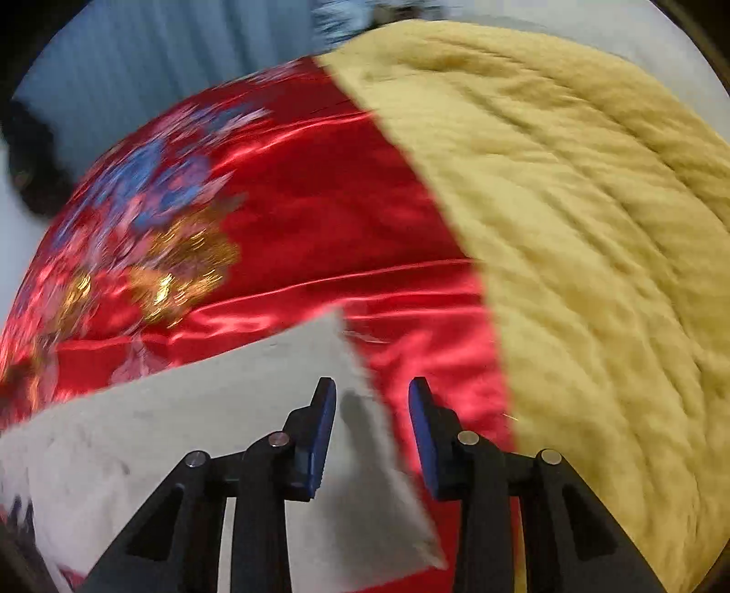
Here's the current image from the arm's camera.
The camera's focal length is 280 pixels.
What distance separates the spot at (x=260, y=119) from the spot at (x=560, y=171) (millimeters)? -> 506 mm
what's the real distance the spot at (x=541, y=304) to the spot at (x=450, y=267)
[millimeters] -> 75 mm
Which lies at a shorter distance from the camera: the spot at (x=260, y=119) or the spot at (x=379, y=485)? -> the spot at (x=379, y=485)
